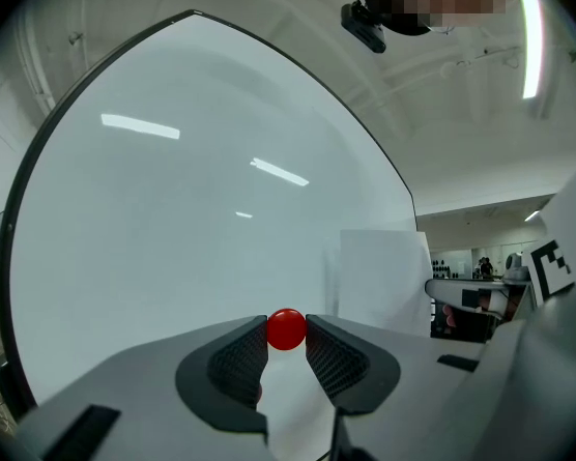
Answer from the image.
Which of these is closer to the viewer: the point at (217, 307) or the point at (358, 234)? Tell me briefly.
Closer: the point at (217, 307)

is the point at (316, 276) more distant from the lens than the point at (414, 165)
no

what depth is the point at (413, 301) at
Tell me briefly.
Approximately 16.3 cm.

